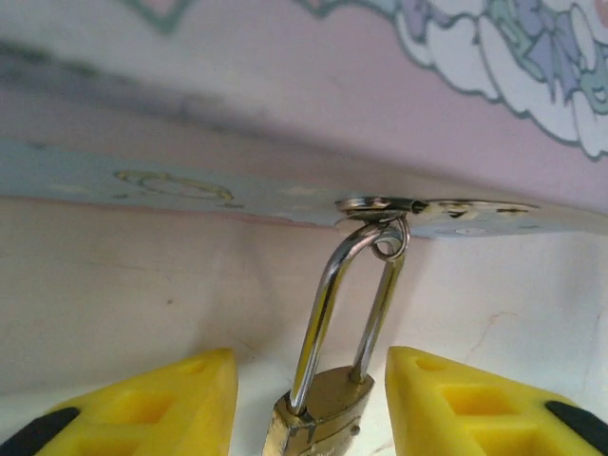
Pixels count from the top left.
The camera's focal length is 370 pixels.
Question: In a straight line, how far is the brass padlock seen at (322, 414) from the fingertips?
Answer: 1.2 cm

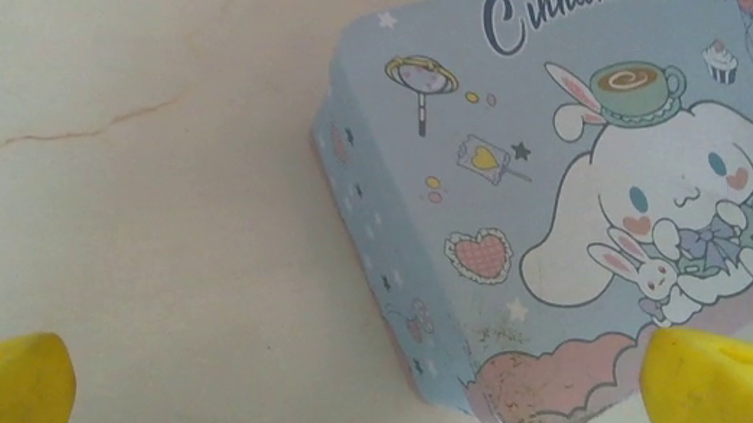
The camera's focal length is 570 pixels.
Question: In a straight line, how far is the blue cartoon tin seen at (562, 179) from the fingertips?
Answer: 10.2 cm

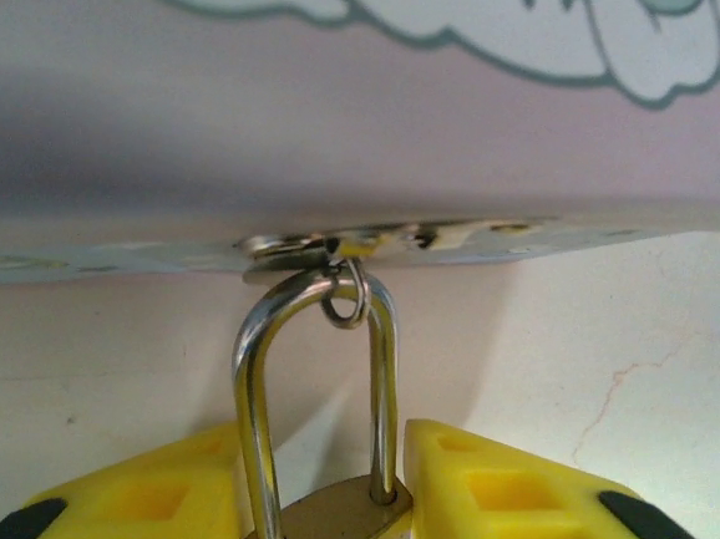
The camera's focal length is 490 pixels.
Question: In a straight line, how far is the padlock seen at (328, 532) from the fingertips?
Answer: 1.8 cm

